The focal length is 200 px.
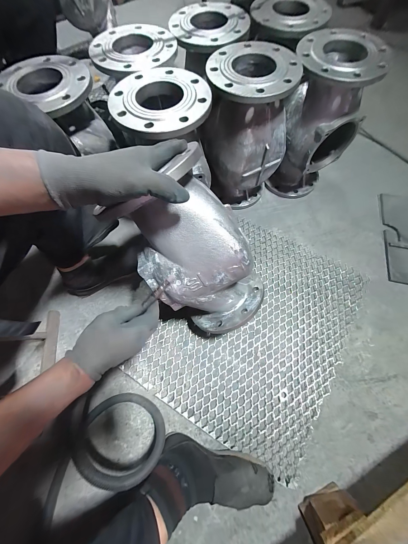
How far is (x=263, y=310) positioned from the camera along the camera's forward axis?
63.1 centimetres

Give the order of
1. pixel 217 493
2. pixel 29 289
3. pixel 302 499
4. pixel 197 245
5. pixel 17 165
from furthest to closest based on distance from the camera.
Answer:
pixel 29 289 → pixel 302 499 → pixel 217 493 → pixel 197 245 → pixel 17 165

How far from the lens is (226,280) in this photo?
411mm

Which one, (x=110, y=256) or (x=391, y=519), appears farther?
(x=110, y=256)

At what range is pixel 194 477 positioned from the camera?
1.386 feet

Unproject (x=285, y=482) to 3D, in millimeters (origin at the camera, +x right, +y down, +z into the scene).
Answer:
(190, 491, 476)

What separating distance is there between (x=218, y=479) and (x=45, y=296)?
0.69 metres

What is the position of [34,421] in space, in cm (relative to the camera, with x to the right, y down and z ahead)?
(-20.3, 18.0, 24.4)

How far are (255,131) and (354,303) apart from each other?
0.56 m

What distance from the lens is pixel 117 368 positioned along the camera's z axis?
22.73 inches

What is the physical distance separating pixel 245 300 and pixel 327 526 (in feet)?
1.49

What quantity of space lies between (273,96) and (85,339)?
1.938 ft

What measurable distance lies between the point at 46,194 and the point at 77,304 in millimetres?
492

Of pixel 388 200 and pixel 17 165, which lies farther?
pixel 388 200

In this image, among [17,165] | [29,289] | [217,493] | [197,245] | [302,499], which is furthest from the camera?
[29,289]

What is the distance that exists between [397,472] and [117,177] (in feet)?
2.71

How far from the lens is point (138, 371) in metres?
0.57

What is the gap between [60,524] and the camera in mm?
460

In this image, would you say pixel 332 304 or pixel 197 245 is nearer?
pixel 197 245

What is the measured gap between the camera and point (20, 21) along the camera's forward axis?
754mm

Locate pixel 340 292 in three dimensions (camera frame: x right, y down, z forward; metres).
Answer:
(0.421, 0.063, 0.630)

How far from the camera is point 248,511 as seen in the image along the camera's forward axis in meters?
0.48

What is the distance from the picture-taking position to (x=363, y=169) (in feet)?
2.71
